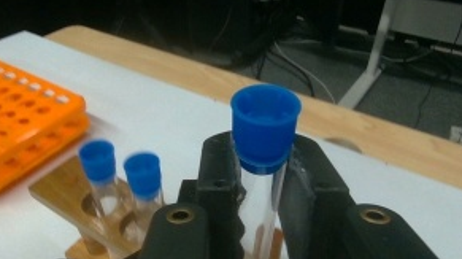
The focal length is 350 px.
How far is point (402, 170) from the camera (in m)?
0.32
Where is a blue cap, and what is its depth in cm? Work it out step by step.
Pixel: (264, 104)
Edge pixels: (265, 85), (265, 173)
Size in pixels = 173 - 85 = 88 px
True size ≈ 1.9 cm
Distance from the camera = focal length * true size / size in pixels = 350 * 1.9 / 88 = 7.6 cm
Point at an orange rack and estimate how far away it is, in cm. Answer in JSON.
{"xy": [21, 116], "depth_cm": 31.8}
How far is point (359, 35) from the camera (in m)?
2.06
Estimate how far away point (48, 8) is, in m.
1.32
